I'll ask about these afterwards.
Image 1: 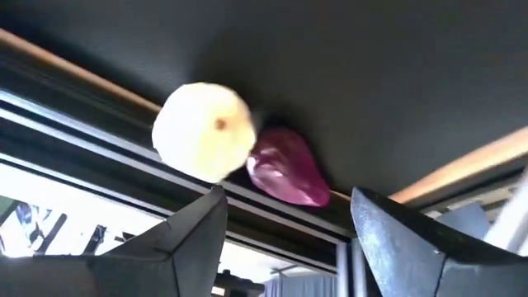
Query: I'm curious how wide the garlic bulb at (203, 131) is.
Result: My estimate is 3.9 centimetres.
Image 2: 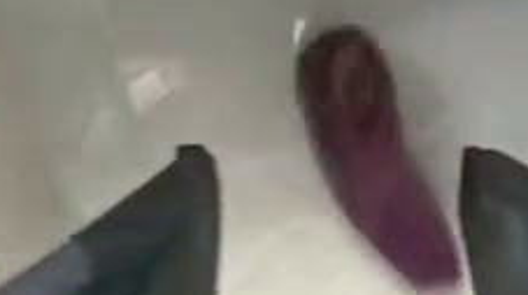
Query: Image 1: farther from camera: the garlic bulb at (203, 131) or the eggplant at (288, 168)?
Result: The more distant is the eggplant.
